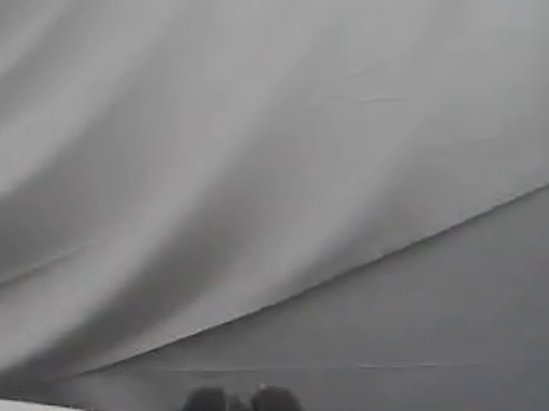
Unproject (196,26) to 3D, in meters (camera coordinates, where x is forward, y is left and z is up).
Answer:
(1.204, 0.103, 0.237)

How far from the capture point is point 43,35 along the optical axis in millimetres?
1310

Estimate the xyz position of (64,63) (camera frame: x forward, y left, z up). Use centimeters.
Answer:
(130.8, 30.4, 20.7)

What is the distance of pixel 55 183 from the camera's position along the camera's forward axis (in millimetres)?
1363

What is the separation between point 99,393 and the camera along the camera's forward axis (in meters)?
1.48

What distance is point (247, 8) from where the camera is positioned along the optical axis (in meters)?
1.17

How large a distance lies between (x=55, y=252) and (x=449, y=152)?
64.2cm

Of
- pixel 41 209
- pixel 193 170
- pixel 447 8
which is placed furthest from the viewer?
pixel 41 209

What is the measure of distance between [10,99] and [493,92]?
28.15 inches

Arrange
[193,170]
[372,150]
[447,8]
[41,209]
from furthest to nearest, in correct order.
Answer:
[41,209], [193,170], [372,150], [447,8]

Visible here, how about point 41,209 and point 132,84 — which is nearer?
point 132,84

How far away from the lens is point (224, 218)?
4.165 ft

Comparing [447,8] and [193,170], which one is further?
[193,170]

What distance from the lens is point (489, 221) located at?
113.1 cm

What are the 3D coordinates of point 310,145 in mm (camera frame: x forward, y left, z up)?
(1187, -46, 79)

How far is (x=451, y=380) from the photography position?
121.5cm

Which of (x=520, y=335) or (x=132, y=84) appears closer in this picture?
(x=520, y=335)

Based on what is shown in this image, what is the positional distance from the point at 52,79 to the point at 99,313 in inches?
14.33

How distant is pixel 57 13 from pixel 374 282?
23.11 inches

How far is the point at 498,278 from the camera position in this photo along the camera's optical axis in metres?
1.15

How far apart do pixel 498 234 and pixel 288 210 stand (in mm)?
277

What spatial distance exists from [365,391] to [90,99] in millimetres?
575

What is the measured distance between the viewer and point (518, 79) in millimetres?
1067
